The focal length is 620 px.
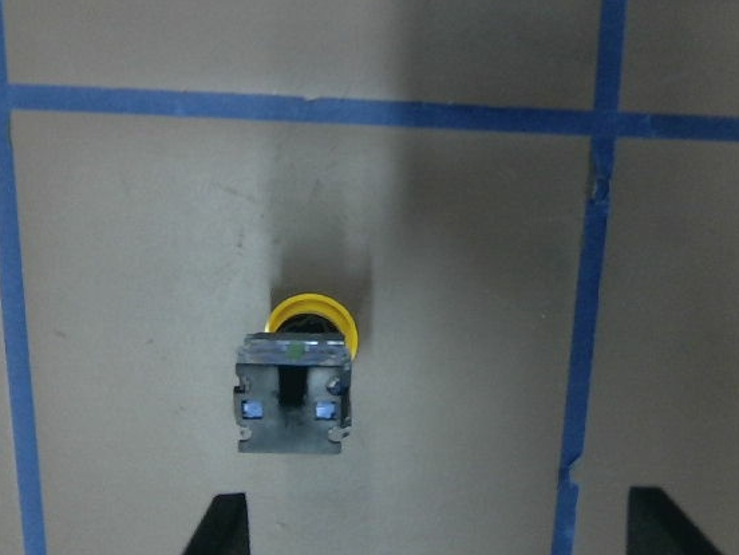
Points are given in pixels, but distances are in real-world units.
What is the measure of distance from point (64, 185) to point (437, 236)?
0.152m

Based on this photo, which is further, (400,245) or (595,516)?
(595,516)

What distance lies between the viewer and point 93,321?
26.5cm

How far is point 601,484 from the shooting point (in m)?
0.281

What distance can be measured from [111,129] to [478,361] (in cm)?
17.8

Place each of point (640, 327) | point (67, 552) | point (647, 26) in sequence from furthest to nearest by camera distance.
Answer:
point (67, 552), point (640, 327), point (647, 26)

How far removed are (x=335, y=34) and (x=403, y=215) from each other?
0.247 feet

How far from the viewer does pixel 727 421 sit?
0.901 ft

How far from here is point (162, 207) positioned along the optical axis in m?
0.255

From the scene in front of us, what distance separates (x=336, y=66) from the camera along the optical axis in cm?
24.4

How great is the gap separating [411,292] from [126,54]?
14.7 cm

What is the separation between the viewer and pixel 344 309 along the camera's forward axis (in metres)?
0.262

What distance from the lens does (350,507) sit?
283 mm

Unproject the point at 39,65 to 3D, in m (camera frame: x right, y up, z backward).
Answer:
(-0.128, 0.082, -0.244)

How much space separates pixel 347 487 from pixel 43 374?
141 mm

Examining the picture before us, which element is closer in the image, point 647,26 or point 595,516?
point 647,26

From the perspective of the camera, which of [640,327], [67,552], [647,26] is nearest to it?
[647,26]

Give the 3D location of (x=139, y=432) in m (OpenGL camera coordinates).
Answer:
(-0.101, -0.068, -0.275)

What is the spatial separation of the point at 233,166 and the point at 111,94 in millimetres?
54

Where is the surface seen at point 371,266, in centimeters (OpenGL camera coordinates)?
(0.1, 0.5, -26.0)

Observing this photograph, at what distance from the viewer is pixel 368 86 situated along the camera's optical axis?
0.806ft

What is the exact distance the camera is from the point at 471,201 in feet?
0.836

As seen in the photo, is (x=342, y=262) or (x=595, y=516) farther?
(x=595, y=516)
